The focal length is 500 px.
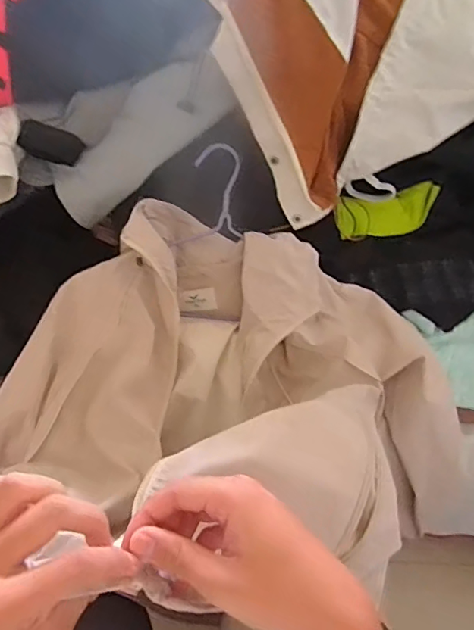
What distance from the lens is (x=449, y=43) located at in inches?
25.56

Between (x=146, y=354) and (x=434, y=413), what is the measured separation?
1.285 ft

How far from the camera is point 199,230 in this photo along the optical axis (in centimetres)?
68.4

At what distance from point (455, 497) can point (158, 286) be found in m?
0.543

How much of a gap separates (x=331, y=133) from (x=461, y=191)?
287 millimetres

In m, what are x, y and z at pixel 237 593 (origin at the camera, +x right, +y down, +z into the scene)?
(0.000, 0.160, 0.279)

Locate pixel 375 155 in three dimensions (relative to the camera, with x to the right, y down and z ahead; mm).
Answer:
(185, -212, 669)

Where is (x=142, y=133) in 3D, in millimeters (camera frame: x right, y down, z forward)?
(-128, -246, 685)

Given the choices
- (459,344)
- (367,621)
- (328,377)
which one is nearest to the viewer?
(367,621)

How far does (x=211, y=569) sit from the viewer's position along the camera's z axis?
0.286 metres

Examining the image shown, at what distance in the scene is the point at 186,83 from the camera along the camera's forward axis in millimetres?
683

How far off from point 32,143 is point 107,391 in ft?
1.154

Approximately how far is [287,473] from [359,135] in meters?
0.447

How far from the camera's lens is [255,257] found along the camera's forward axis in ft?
2.168

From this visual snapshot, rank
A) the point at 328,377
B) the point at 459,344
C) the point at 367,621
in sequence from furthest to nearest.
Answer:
the point at 459,344 → the point at 328,377 → the point at 367,621

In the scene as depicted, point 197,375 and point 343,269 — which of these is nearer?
point 197,375

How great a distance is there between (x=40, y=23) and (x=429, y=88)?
50.4cm

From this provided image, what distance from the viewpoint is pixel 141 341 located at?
2.171 ft

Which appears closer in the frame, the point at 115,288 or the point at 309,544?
the point at 309,544

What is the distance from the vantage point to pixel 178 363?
0.664m

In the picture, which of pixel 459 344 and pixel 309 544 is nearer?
pixel 309 544

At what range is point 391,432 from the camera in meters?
0.655

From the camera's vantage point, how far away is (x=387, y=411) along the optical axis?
65.8 centimetres
